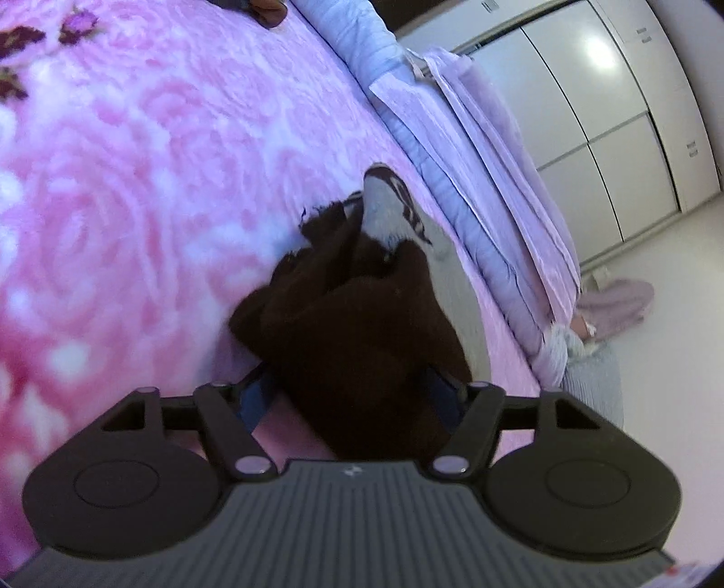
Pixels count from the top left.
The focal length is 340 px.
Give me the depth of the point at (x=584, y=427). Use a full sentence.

The distance from the camera to the point at (x=584, y=427) is 6.8 centimetres.

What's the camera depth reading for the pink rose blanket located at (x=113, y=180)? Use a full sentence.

Measured from the camera, the pink rose blanket located at (x=113, y=180) is 11.7 centimetres away.

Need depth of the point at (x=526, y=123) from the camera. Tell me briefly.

The scene depth at the point at (x=526, y=123) is 178.2 centimetres.

